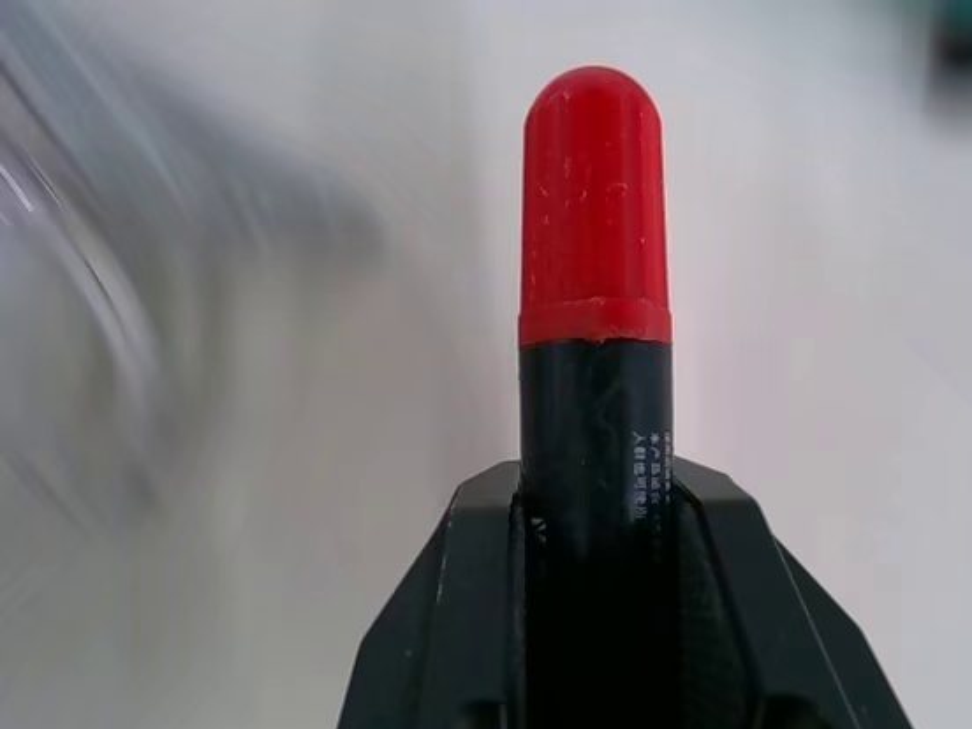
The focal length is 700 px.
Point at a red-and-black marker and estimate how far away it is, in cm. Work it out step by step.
Pixel: (596, 324)
Edges: (523, 457), (671, 454)
Size in pixels = √((671 - 523)² + (457 - 454)²) = 148 px
Actual size ≈ 1.7 cm
Depth = focal length · actual size / size in pixels = 700 · 1.7 / 148 = 8.0 cm
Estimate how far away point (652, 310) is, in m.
0.081
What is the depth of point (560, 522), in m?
0.077
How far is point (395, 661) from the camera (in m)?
0.060
